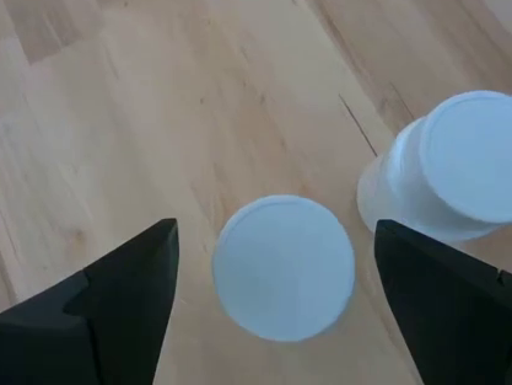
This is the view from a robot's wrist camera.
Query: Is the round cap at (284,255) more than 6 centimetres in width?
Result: No
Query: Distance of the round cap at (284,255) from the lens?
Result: ~10.2 centimetres
